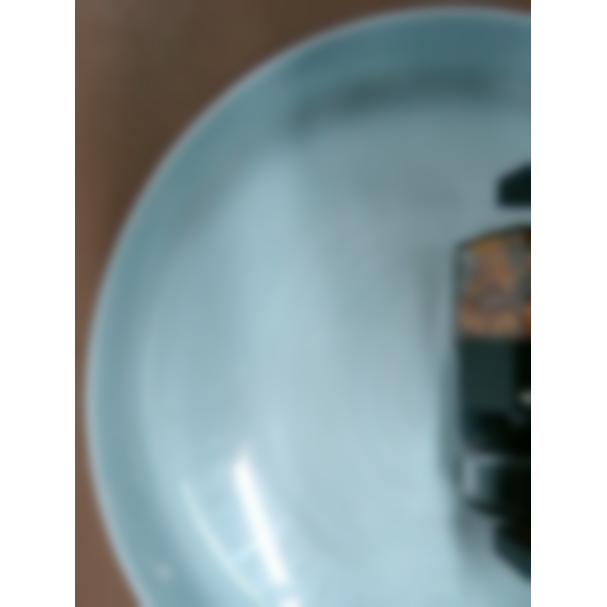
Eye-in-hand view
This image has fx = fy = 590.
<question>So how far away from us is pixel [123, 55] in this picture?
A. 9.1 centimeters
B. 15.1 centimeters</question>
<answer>B. 15.1 centimeters</answer>
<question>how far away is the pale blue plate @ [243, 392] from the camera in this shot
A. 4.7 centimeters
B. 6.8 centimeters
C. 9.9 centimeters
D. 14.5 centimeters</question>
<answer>D. 14.5 centimeters</answer>
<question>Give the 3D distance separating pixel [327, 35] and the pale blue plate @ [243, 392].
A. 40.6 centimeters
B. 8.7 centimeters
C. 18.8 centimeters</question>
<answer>B. 8.7 centimeters</answer>
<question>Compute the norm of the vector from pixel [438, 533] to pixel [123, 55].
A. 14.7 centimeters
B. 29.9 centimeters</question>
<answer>A. 14.7 centimeters</answer>
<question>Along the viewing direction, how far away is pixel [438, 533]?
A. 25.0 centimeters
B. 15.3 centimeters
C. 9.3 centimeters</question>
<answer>B. 15.3 centimeters</answer>
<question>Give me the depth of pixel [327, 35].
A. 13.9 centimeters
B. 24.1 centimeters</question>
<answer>A. 13.9 centimeters</answer>
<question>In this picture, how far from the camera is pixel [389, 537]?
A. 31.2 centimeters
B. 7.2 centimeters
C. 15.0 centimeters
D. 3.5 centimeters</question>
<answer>C. 15.0 centimeters</answer>
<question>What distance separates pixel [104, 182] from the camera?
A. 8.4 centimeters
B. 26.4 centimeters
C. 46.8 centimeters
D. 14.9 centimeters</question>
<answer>D. 14.9 centimeters</answer>
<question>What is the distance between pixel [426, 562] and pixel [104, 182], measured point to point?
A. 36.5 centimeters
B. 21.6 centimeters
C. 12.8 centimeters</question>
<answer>C. 12.8 centimeters</answer>
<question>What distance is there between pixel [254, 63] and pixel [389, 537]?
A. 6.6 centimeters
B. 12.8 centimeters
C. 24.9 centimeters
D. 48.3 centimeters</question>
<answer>B. 12.8 centimeters</answer>
